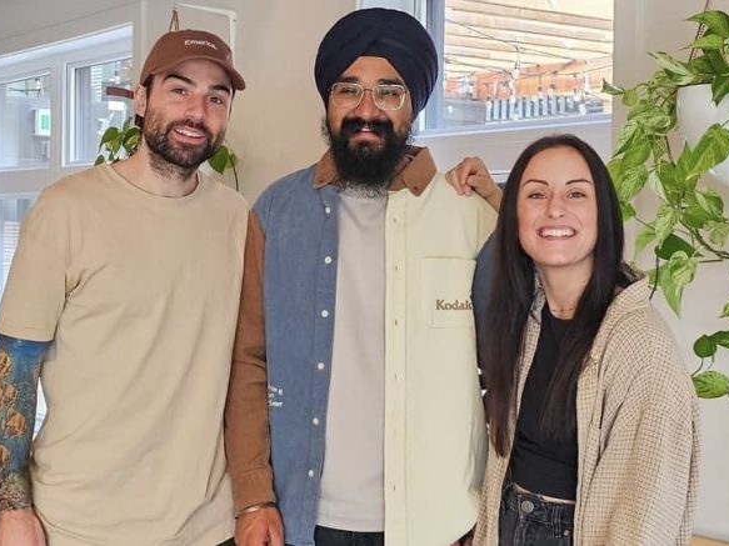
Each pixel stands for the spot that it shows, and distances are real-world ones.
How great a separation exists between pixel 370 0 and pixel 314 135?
15.5 inches

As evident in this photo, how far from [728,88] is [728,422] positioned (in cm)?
67

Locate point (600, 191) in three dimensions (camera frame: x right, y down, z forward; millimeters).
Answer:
(357, -123, 1578)

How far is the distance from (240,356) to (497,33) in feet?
3.97

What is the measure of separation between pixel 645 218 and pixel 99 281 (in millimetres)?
1039

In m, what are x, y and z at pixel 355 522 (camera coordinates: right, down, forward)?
(-0.01, 0.42, 1.74)

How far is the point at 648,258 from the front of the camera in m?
2.05

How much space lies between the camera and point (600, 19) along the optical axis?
2401 mm

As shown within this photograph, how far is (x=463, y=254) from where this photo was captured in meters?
1.83

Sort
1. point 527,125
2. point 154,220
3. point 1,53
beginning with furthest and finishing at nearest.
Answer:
point 1,53 > point 527,125 > point 154,220

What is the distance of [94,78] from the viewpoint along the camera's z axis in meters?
4.33

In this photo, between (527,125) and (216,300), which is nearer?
(216,300)

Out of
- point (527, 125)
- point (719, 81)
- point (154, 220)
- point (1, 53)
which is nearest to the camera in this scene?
point (719, 81)

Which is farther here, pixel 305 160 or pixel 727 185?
pixel 305 160

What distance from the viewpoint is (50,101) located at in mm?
4489

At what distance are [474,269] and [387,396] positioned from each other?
28 centimetres

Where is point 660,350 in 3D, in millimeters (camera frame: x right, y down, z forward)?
(416, 109, 1466)

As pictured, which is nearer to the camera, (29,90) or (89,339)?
(89,339)

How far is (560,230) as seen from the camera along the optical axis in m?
1.56

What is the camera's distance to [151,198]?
1.91 metres

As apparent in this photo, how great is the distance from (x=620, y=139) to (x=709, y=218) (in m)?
0.19

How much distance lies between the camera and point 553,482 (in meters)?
1.58

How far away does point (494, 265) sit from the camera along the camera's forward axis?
170 cm
